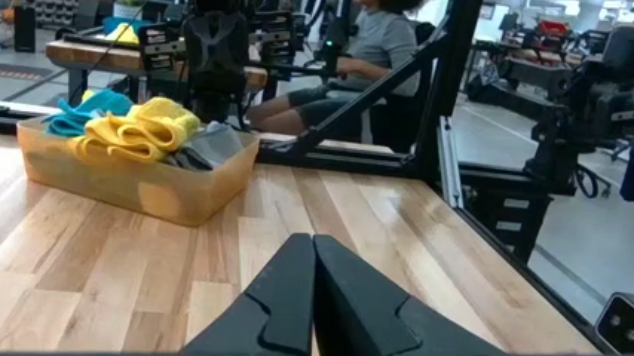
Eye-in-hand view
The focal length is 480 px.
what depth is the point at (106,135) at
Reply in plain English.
Seen from the camera, the point at (106,135) lies at a depth of 512 millimetres.
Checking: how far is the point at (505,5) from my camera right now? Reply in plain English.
The distance from the camera to the point at (505,5) is 4837 millimetres.
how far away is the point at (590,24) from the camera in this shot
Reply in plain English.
Along the camera's viewing axis, the point at (590,24) is 4736 millimetres out.
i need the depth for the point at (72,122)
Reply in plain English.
Seen from the camera, the point at (72,122) lies at a depth of 550 millimetres.
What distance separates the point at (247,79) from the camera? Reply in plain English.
The estimated depth of the point at (247,79) from the camera is 631 millimetres.
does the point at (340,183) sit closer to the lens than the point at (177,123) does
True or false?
False
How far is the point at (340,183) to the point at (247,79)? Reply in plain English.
As the crow flies, the point at (340,183) to the point at (247,79) is 228 millimetres.
